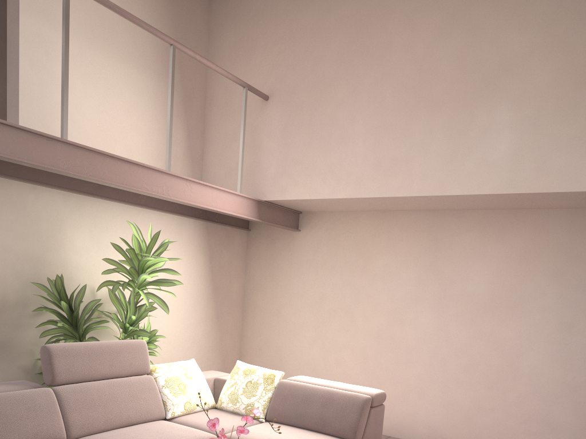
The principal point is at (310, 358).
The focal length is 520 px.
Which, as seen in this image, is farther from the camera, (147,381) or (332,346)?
(332,346)

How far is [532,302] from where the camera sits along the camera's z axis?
4.47 metres

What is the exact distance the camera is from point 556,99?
3662 millimetres

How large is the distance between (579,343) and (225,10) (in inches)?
181

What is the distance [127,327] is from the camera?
155 inches

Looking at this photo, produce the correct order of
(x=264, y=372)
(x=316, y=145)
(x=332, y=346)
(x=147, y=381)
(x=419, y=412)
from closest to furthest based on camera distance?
1. (x=147, y=381)
2. (x=264, y=372)
3. (x=316, y=145)
4. (x=419, y=412)
5. (x=332, y=346)

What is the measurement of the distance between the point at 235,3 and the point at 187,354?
3493 millimetres

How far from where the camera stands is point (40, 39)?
3.87 m

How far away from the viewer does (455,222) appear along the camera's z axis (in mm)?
4768

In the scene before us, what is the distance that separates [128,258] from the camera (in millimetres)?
4083

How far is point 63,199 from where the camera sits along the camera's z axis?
4.09m

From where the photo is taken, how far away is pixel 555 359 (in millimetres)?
4407

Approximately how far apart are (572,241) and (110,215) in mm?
3900

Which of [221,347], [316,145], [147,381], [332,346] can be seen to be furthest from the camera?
[221,347]

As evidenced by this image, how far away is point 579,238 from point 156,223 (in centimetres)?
373

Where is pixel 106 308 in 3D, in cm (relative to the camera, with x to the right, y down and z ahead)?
(-180, -44, 456)

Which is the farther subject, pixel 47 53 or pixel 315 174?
pixel 315 174

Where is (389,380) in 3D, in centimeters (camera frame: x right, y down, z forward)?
(80, 23, 522)

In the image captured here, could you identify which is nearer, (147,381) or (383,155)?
(147,381)

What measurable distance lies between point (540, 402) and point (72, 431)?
3693 millimetres

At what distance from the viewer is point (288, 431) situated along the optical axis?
368cm

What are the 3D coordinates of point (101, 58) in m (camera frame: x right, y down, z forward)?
(-1.74, -2.49, 4.31)

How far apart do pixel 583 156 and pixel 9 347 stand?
172 inches
